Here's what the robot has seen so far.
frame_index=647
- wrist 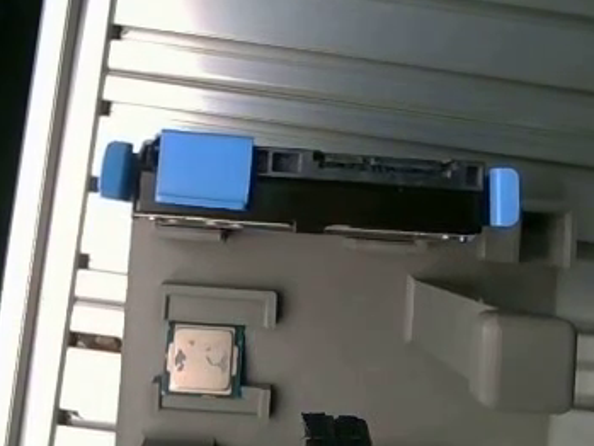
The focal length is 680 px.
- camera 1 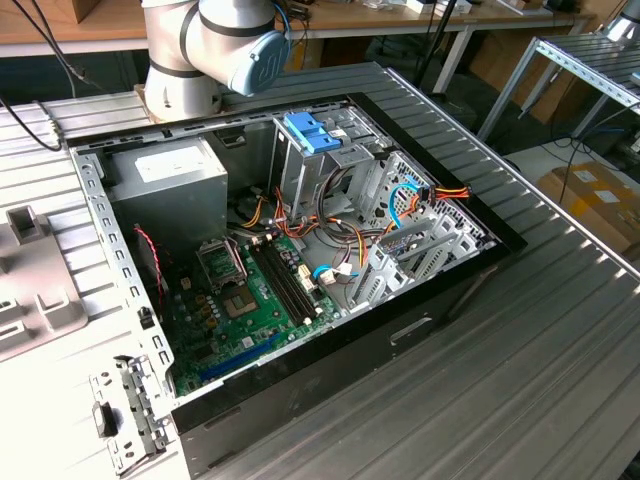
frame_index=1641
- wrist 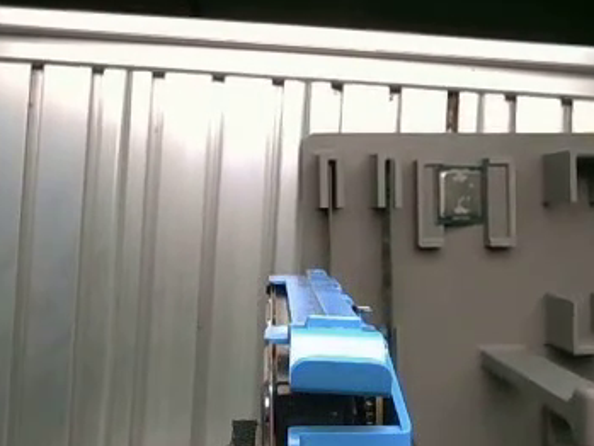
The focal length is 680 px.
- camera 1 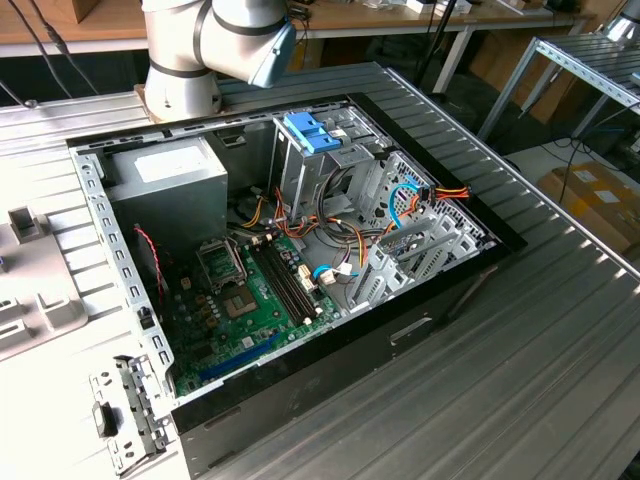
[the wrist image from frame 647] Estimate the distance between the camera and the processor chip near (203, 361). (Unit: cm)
33.0

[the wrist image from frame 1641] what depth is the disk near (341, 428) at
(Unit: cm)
11.1

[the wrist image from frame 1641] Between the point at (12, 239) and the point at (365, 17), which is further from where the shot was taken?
point at (365, 17)

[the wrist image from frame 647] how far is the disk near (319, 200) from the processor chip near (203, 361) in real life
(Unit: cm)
16.4

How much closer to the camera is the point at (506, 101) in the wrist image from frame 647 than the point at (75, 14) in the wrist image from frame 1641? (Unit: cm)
8.4

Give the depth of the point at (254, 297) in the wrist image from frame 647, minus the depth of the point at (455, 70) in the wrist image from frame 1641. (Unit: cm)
-12.7

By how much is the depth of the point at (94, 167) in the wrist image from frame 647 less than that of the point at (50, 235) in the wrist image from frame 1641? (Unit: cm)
9.5

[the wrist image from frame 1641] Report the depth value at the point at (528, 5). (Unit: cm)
131.3

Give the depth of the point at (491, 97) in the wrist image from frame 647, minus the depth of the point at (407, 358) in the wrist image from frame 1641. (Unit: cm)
-9.6

